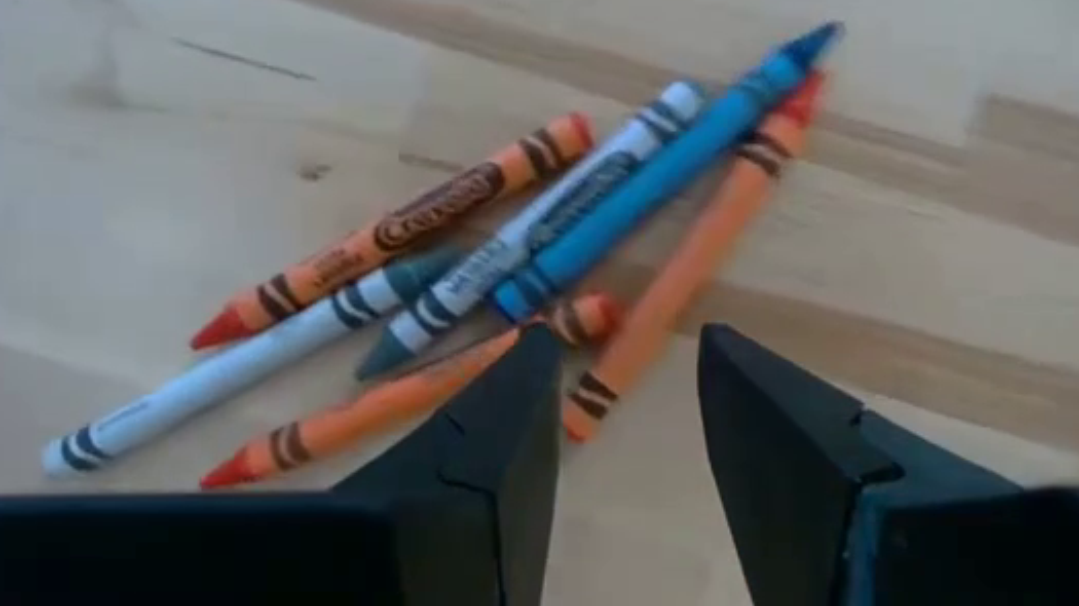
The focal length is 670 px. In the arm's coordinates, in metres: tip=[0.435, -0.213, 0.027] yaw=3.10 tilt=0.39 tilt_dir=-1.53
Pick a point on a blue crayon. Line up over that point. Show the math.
Blue crayon: pixel (560, 266)
Spot straight below the gripper: (632, 333)
Offset right in the picture ≈ -0.015 m
Offset up in the picture ≈ 0.013 m
Picture right, in the arm's axes = (cos(yaw), sin(yaw)) = (cos(3.10), sin(3.10)) = (-0.999, 0.042)
Picture up, in the arm's axes = (-sin(yaw), cos(yaw)) = (-0.042, -0.999)
Move = offset right × picture right + offset up × picture up = -0.015 × (-0.999, 0.042) + 0.013 × (-0.042, -0.999) = (0.014, -0.014) m
New position = tip + move = (0.435, -0.213) + (0.014, -0.014) = (0.449, -0.227) m
Length of the move = √(0.014² + (-0.014)²) = 0.01980 m
Lined up to begin with (within 0.02 m)? 0.01980 < 0.02, so yes
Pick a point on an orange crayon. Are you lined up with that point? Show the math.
Orange crayon: pixel (537, 157)
Spot straight below the gripper: (632, 333)
Offset right in the picture ≈ -0.020 m
Offset up in the picture ≈ 0.036 m
Picture right, in the arm's axes = (cos(yaw), sin(yaw)) = (cos(3.10), sin(3.10)) = (-0.999, 0.042)
Picture up, in the arm's axes = (-sin(yaw), cos(yaw)) = (-0.042, -0.999)
Move = offset right × picture right + offset up × picture up = -0.020 × (-0.999, 0.042) + 0.036 × (-0.042, -0.999) = (0.018, -0.037) m
New position = tip + move = (0.435, -0.213) + (0.018, -0.037) = (0.453, -0.250) m
Length of the move = √(0.018² + (-0.037)²) = 0.041 m
Lined up (within 0.02 m)? 0.041 ≥ 0.02, so no
